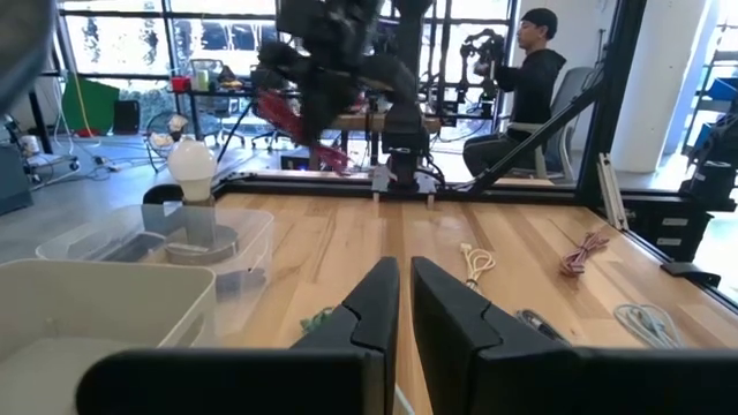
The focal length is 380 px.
A puck slides from the light bulb horizontally toward the left border of the image. Will it go over the image's central vertical line? Format: JSON
=> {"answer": "no"}
Is a right pan the correct fix for the light bulb being off-centre? Format: JSON
=> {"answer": "no"}
